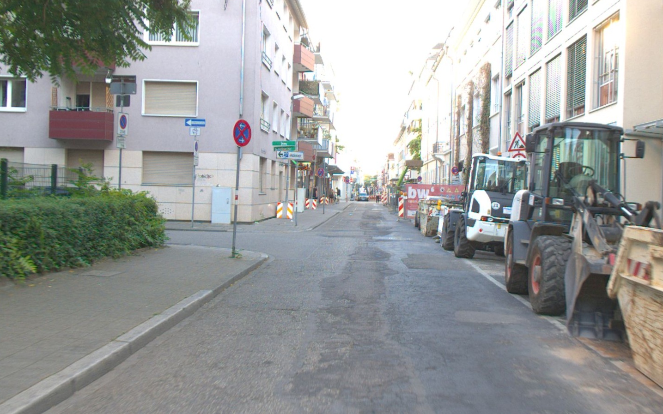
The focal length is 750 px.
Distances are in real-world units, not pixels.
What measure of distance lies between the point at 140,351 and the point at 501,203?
12.0m

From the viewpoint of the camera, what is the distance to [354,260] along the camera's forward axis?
15413 mm

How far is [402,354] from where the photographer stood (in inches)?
269

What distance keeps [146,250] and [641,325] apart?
11.2 meters

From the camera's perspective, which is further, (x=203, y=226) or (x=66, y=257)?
(x=203, y=226)

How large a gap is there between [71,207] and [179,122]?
739 inches

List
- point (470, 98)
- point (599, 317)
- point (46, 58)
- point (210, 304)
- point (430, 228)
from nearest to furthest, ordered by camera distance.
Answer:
1. point (599, 317)
2. point (210, 304)
3. point (46, 58)
4. point (430, 228)
5. point (470, 98)

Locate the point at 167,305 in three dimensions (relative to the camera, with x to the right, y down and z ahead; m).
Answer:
(-1.96, 1.13, 9.02)

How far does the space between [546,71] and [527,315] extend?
21756 millimetres

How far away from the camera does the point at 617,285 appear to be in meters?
7.42

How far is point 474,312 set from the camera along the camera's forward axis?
9.22m

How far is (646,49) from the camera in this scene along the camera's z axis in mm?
19733

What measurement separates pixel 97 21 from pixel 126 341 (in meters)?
8.49

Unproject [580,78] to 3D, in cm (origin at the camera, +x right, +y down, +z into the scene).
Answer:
(824, -404, 2449)

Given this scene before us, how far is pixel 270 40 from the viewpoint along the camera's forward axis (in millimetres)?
34873

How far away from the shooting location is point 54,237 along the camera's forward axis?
11616 millimetres

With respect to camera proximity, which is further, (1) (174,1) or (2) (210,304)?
(1) (174,1)

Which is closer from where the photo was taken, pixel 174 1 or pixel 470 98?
pixel 174 1

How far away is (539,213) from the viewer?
1153 centimetres

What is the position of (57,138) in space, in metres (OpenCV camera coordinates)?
(-11.34, -2.72, 30.91)

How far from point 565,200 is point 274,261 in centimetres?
665

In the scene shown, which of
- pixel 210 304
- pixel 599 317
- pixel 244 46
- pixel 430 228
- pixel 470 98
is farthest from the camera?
pixel 470 98

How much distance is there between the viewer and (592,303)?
8.43m
